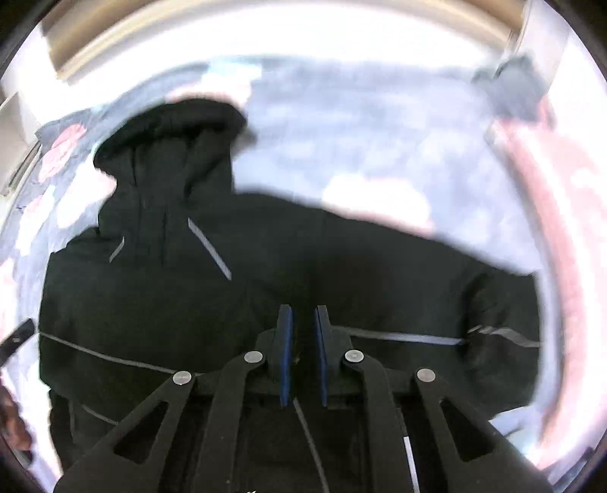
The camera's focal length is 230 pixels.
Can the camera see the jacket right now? Yep.
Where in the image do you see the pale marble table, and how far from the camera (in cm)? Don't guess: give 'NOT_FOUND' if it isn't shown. NOT_FOUND
